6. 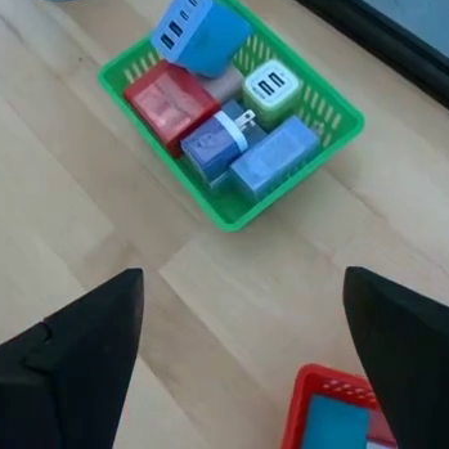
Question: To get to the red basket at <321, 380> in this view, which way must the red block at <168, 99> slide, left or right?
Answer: right

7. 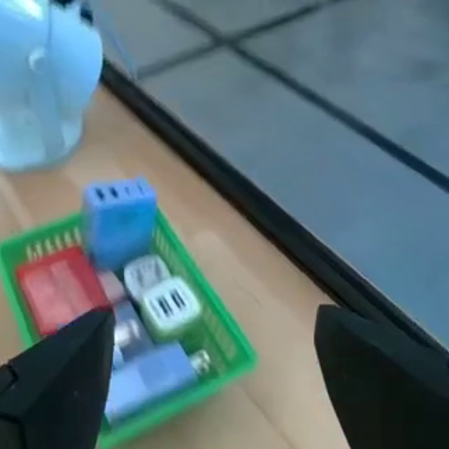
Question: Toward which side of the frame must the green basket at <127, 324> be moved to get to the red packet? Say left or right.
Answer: left

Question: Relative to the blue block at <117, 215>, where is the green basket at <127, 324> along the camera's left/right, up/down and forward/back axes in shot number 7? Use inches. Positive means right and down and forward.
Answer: (+0.4, +2.6, -1.0)

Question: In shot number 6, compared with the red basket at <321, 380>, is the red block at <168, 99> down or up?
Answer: up

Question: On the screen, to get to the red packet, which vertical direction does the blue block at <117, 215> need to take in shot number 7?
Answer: down

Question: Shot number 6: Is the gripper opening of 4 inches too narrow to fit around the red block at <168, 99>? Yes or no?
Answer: No.

